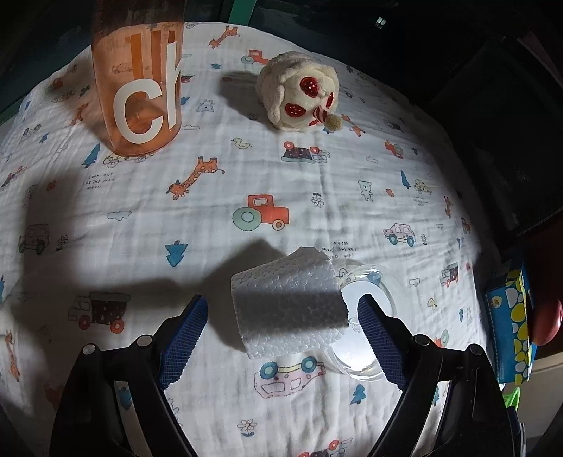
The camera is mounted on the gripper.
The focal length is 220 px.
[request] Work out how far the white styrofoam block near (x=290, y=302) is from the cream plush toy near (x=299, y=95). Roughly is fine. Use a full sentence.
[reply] The 3D distance between the white styrofoam block and the cream plush toy comes to 173 mm.
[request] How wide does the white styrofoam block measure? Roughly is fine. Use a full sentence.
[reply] The width of the white styrofoam block is 60 mm.
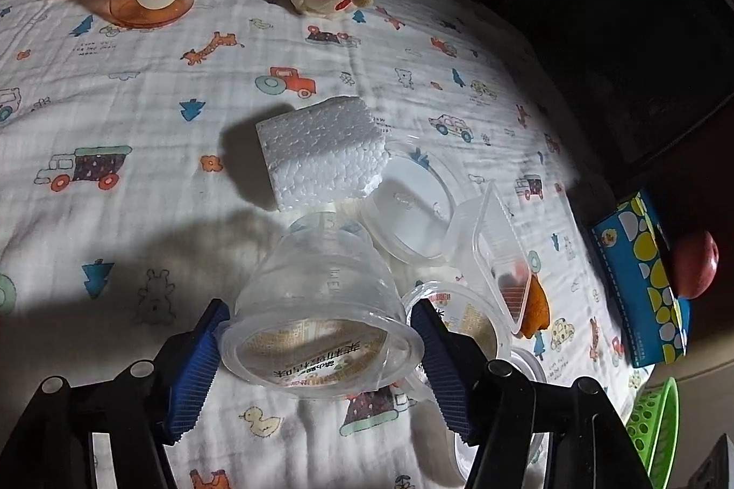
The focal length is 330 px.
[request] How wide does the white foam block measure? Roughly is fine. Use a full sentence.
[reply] The width of the white foam block is 62 mm.
